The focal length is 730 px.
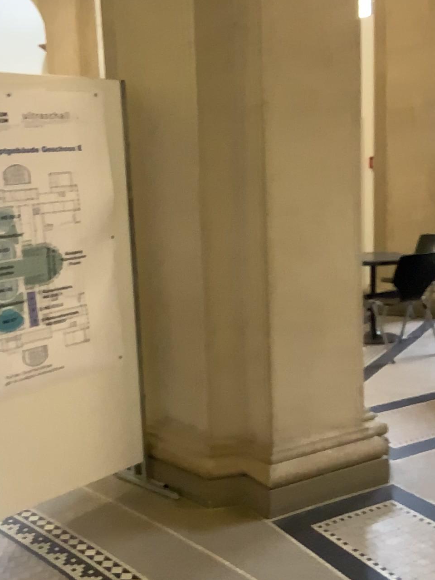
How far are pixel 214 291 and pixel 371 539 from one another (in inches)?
48.4

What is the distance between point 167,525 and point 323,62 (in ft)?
6.90

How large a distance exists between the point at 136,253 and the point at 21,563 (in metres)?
1.49

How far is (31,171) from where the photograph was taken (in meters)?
2.92

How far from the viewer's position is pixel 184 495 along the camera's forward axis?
11.1ft

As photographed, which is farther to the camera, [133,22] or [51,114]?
[133,22]

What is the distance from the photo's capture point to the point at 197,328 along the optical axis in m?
3.35

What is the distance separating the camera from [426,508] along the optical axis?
10.7 ft

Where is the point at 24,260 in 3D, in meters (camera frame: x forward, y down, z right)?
(2.94, -0.12, -0.79)

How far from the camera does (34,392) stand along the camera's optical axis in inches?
120

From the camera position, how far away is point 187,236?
10.7 feet

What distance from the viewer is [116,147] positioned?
10.8 feet

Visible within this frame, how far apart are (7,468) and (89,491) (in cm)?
54

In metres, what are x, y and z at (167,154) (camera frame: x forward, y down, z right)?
(3.31, -0.62, -0.23)

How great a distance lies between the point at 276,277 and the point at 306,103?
2.49 ft

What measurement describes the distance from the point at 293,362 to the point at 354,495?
0.68 metres

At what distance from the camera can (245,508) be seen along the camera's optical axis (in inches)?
128

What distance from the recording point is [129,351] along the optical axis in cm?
350

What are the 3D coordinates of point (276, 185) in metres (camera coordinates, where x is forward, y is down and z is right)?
(3.16, -0.45, 0.25)
